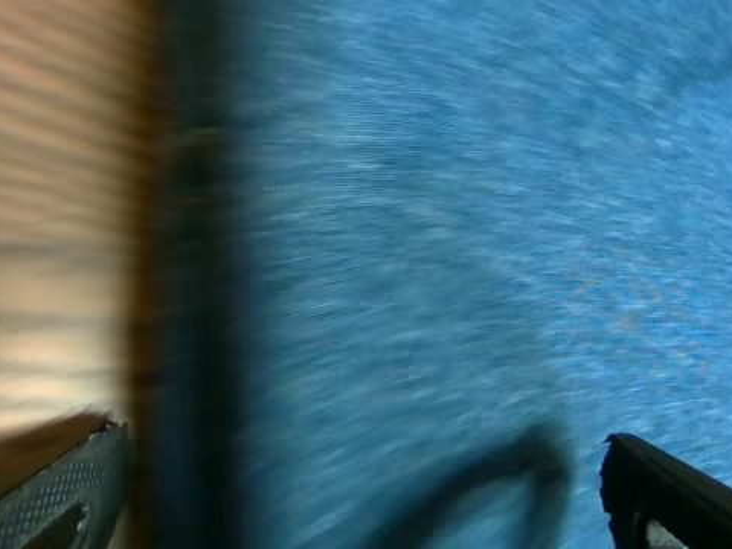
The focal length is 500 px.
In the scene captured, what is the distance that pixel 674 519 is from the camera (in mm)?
74

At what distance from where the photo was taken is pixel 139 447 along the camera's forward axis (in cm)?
9.8

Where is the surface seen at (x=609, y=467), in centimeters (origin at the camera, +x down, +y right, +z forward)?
(3.7, 4.6, 9.3)

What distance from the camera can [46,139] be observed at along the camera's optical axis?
0.323 ft

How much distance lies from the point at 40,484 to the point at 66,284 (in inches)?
1.60

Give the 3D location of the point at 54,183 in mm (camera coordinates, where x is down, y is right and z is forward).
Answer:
(-18, -63, 98)

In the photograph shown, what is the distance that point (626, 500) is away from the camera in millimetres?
87

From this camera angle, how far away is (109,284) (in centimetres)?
10.1

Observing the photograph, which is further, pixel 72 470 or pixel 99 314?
pixel 99 314

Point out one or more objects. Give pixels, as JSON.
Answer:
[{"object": "towel", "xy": [484, 229]}]

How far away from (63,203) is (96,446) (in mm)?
48

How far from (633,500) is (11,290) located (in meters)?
0.12

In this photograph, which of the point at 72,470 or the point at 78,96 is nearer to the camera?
the point at 72,470

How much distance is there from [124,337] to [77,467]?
28mm

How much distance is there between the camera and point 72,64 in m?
0.10

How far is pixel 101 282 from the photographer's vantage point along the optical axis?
0.10 m

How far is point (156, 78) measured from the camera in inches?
4.31
